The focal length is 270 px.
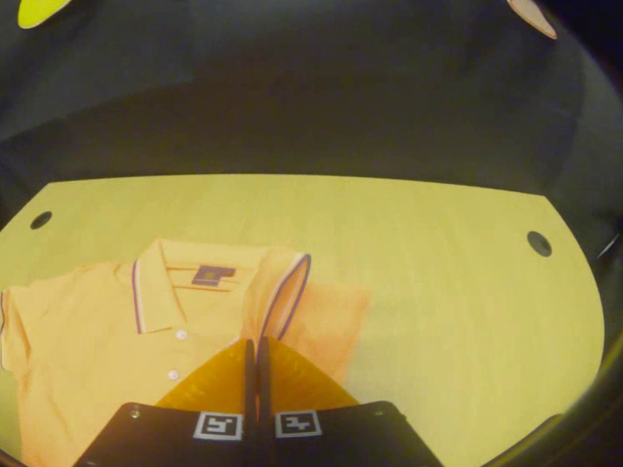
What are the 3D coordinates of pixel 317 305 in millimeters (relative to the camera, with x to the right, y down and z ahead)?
(8, 76, 245)

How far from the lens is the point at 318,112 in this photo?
0.346 m

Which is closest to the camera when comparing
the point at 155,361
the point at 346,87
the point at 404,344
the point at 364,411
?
the point at 364,411

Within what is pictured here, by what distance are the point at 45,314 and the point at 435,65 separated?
2.017ft

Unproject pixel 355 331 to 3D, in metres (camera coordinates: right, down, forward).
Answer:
(0.043, 0.099, 0.225)

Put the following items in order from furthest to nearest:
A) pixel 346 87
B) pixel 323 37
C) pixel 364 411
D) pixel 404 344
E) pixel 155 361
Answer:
pixel 346 87, pixel 323 37, pixel 404 344, pixel 155 361, pixel 364 411

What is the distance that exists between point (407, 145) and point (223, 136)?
11.39 inches

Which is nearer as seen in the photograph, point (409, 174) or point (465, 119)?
point (465, 119)

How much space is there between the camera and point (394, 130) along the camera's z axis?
0.365 m

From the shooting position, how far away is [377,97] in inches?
12.77

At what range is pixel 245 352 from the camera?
0.119 metres

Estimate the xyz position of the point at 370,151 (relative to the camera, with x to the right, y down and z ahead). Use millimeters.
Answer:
(97, -144, 397)

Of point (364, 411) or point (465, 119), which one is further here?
point (465, 119)

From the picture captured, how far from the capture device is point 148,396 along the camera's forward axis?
0.147 m

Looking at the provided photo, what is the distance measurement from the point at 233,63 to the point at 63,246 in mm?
393

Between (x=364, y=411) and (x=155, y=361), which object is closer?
(x=364, y=411)

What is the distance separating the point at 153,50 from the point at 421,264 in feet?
1.590

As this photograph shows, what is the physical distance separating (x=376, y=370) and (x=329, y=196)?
27.5cm

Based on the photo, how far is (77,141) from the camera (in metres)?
0.345

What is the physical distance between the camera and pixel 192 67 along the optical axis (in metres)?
0.280

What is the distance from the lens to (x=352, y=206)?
1.229ft

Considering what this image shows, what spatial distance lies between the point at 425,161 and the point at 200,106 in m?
0.368

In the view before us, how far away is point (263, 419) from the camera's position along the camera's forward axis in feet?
0.220
